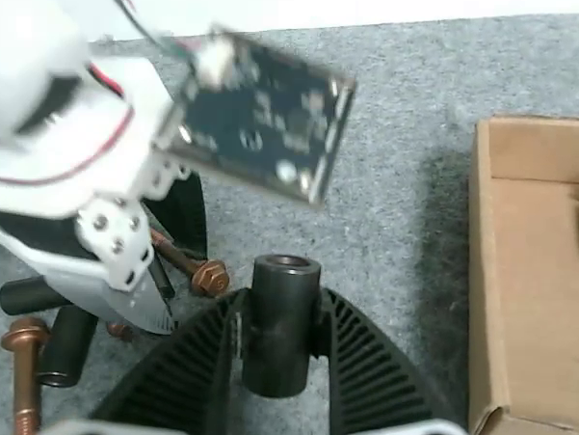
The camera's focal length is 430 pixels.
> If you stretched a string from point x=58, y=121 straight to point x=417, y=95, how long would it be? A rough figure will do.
~24 cm
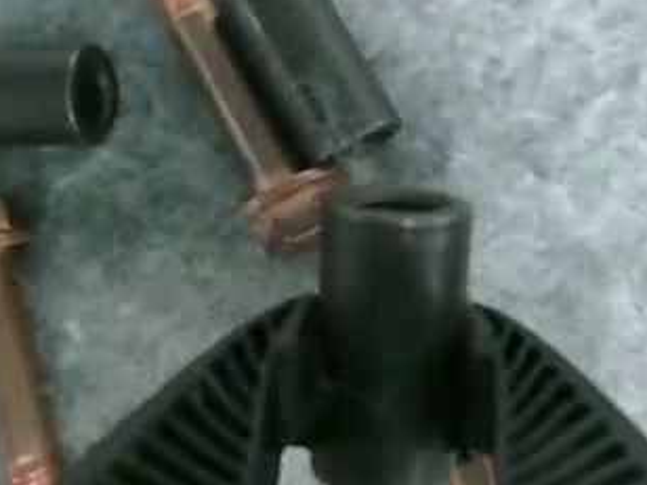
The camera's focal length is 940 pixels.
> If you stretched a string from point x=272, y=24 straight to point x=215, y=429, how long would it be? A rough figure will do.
~8 cm
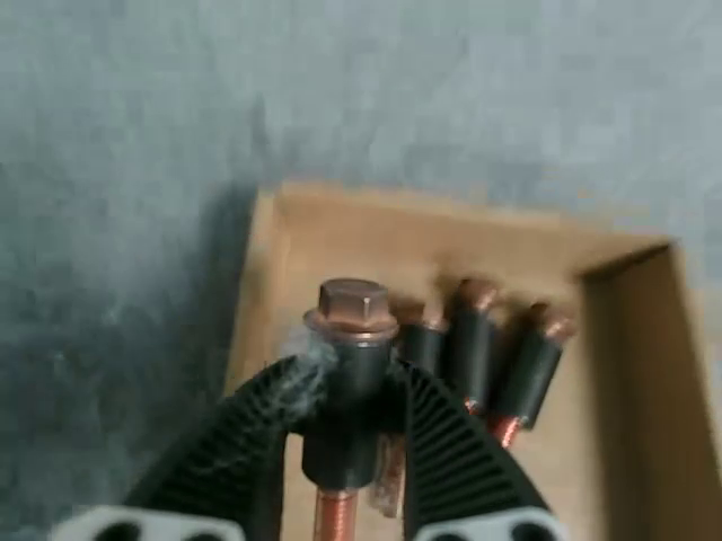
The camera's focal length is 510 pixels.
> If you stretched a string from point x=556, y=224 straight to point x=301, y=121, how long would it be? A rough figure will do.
~12 cm
